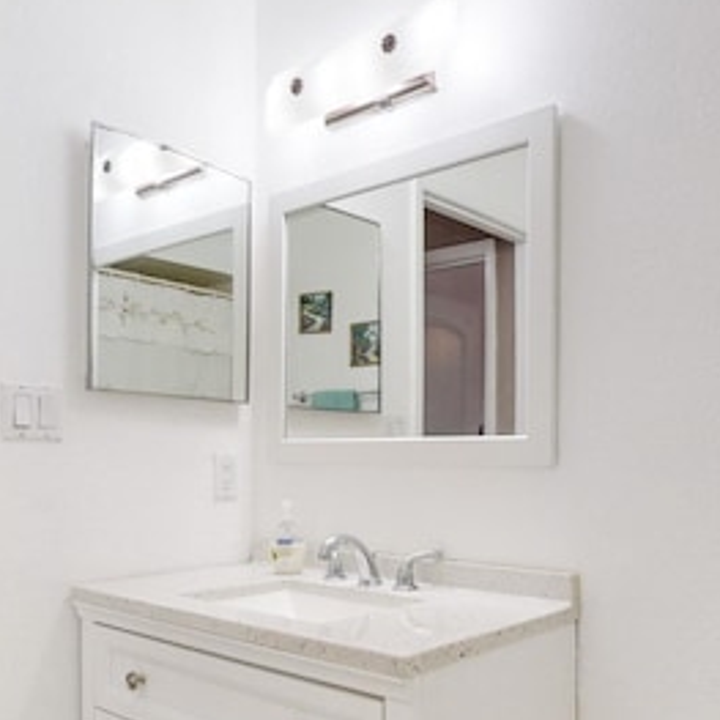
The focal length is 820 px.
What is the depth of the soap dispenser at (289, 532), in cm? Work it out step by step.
Opposite edges: (287, 499), (287, 574)
Physical size ≈ 17.5 cm
Size in pixels = 574 - 499 = 75 px
Depth = focal length · physical size / size in pixels = 820 · 17.5 / 75 = 191.3 cm
